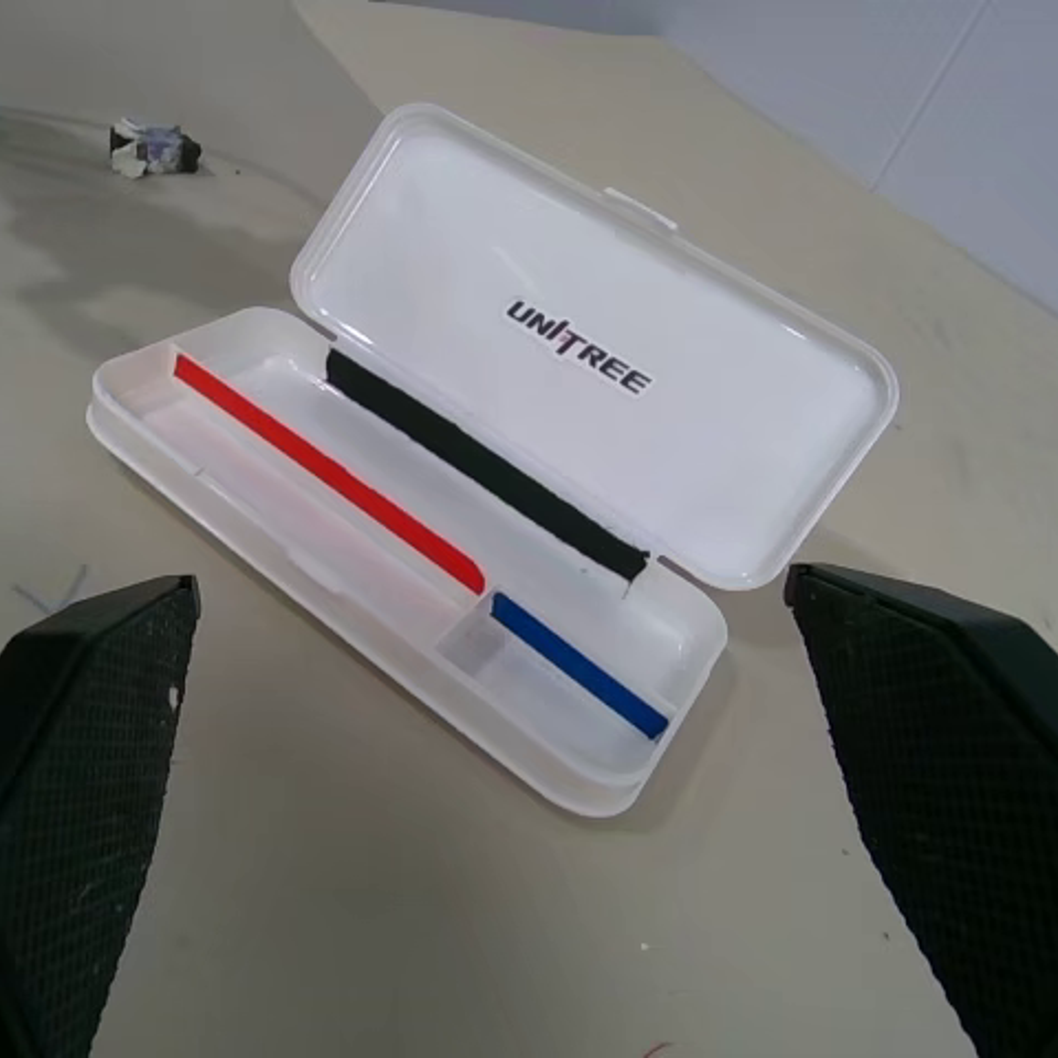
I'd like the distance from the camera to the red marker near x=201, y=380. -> Roughly 27.9 cm from the viewpoint.
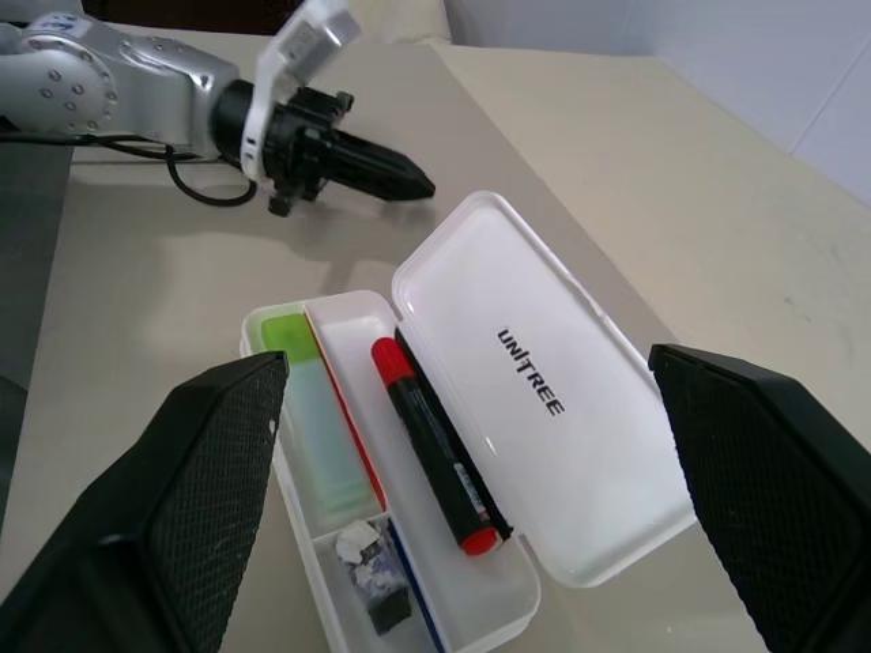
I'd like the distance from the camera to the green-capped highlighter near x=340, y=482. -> Roughly 24.9 cm from the viewpoint.
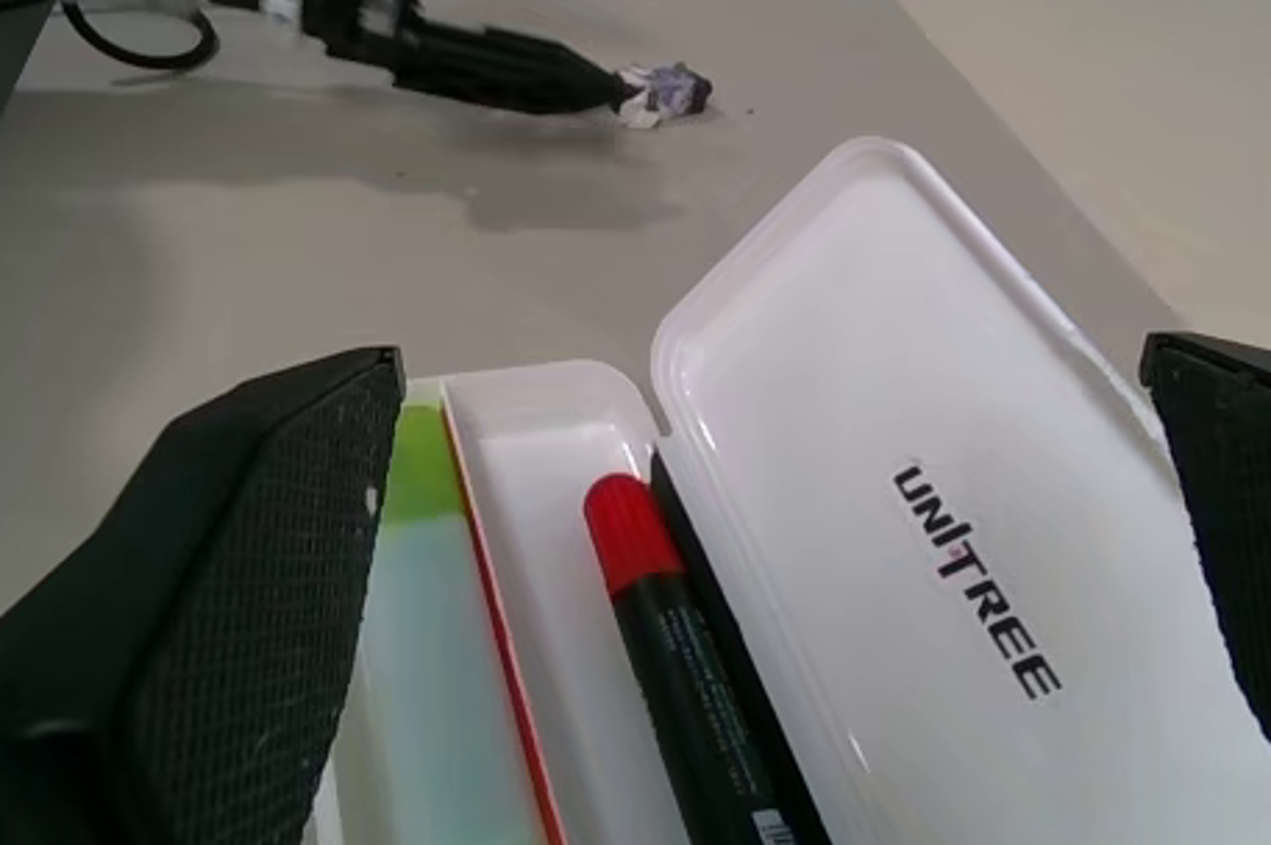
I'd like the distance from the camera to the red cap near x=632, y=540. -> Roughly 24.1 cm from the viewpoint.
